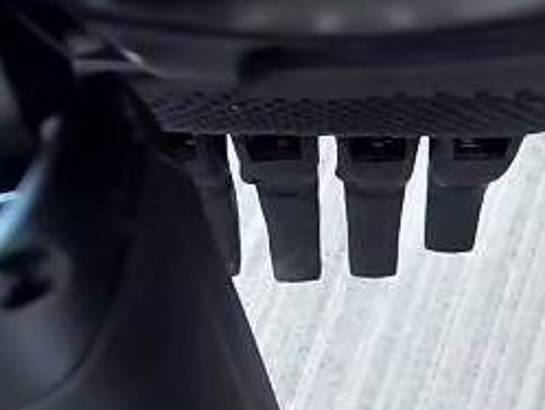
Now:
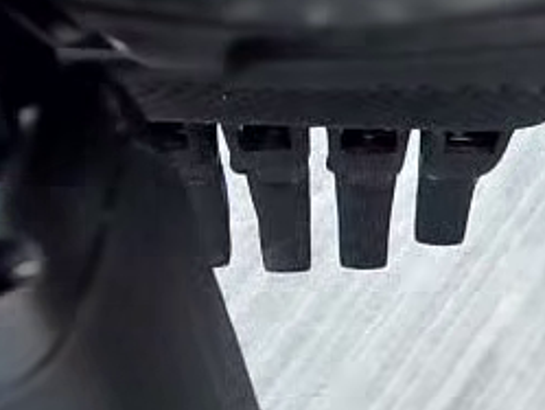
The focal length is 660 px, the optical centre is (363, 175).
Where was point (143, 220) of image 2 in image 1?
on the gripper
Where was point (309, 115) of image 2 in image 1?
on the gripper
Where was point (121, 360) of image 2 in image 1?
on the gripper
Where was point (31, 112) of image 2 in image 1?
on the gripper
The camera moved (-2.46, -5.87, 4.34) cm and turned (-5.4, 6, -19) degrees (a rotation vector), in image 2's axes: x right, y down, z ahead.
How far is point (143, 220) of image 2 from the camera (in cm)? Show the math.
Same point in image 1: it moves with the camera, so can't triangulate
Depth: about 6.3 cm
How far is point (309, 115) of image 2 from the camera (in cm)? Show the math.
Same point in image 1: it moves with the camera, so can't triangulate
Depth: about 8.6 cm
